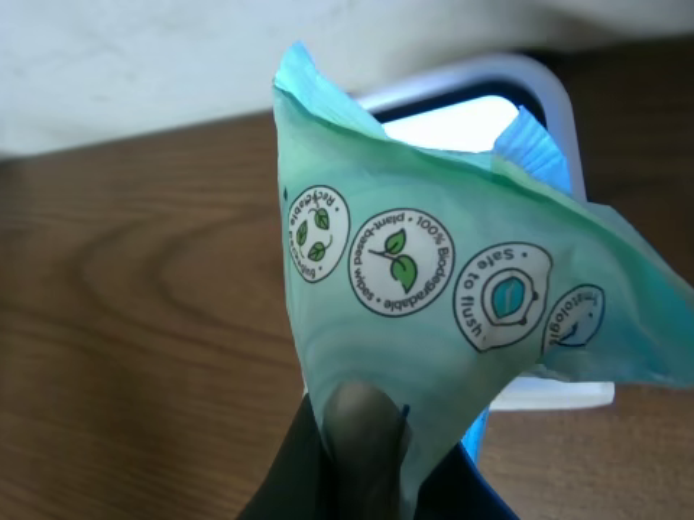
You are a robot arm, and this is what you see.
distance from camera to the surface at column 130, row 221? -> 33.8 centimetres
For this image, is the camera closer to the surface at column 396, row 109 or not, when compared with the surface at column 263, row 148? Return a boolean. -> True
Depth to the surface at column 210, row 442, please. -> 27.0 centimetres
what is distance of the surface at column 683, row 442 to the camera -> 17.4 centimetres
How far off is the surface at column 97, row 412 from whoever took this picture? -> 31.6 centimetres
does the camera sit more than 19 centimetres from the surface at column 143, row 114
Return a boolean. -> True
